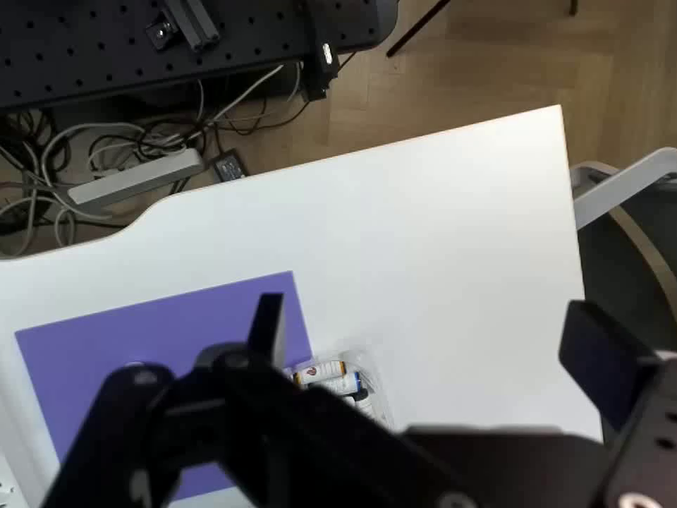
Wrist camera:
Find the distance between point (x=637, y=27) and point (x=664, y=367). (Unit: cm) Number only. 177.7
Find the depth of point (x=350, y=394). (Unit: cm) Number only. 62.6
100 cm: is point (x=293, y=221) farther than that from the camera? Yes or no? No
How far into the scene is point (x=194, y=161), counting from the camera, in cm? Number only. 124.7
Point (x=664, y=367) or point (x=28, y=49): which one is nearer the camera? point (x=664, y=367)
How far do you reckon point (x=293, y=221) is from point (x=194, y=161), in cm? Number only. 73.0
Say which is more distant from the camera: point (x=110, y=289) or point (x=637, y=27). point (x=637, y=27)
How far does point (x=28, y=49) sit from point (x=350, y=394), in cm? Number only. 51.5
